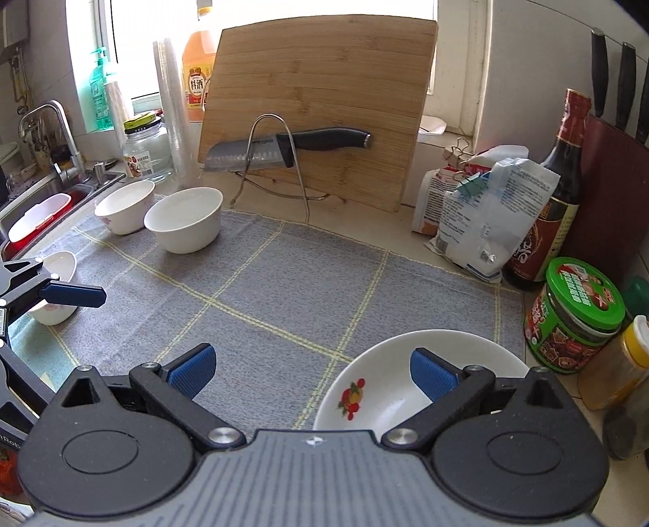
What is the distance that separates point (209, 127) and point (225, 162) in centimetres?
7.7

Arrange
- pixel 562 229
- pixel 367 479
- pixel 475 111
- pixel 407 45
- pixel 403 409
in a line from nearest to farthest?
pixel 367 479 < pixel 403 409 < pixel 562 229 < pixel 407 45 < pixel 475 111

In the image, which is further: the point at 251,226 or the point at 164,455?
the point at 251,226

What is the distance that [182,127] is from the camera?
0.465 meters

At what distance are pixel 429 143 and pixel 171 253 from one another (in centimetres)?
39.2

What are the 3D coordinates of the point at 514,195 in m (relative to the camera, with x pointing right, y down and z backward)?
(0.202, -0.074, -0.270)

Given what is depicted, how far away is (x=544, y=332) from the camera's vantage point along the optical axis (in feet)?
0.763

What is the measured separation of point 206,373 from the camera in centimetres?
11.6

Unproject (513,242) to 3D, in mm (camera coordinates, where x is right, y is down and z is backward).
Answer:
(206, -25, -283)

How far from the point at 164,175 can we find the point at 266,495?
2.191 feet

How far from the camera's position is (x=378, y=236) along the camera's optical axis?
0.398 metres

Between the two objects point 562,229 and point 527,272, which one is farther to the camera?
point 527,272

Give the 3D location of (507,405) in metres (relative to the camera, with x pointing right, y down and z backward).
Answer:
(0.048, 0.036, -0.061)

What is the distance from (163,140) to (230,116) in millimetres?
211

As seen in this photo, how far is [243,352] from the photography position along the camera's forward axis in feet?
0.862

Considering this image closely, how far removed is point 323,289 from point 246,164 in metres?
0.231

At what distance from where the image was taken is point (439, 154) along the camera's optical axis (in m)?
0.388

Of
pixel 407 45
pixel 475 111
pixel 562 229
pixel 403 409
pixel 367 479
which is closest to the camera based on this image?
pixel 367 479

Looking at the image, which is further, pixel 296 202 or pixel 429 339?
pixel 296 202

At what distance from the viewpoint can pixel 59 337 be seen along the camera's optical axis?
25.8cm

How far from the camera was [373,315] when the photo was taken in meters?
0.295

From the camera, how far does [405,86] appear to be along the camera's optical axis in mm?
295

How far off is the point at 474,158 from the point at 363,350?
0.273 metres
